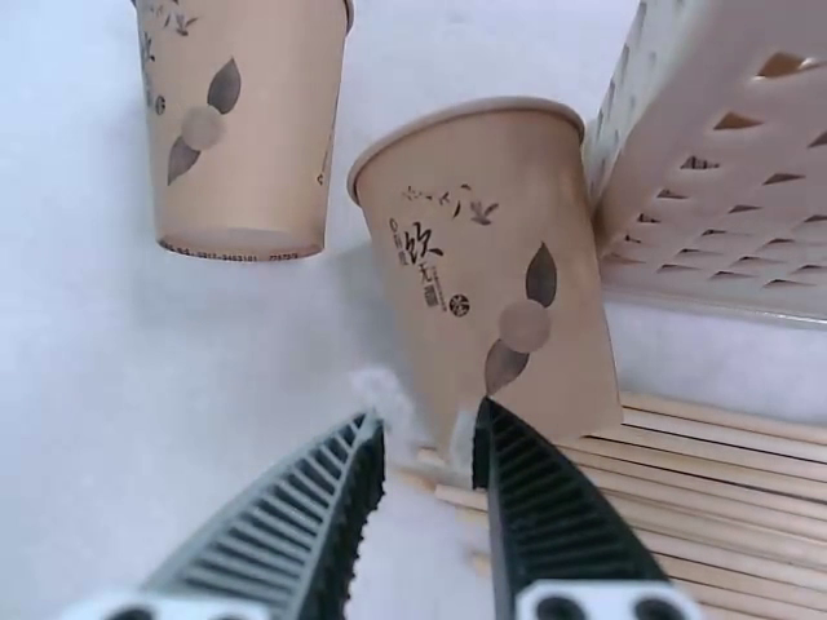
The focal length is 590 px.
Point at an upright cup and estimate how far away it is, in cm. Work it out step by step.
Location: (238, 118)
Edges: (149, 131), (334, 131)
Size in the image = 334 - 149 = 185 px
Real size ~ 5.3 cm
Depth = focal length * real size / size in the image = 590 * 5.3 / 185 = 16.9 cm
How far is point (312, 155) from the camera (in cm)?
17.5
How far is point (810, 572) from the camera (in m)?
0.184
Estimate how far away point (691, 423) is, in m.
0.194
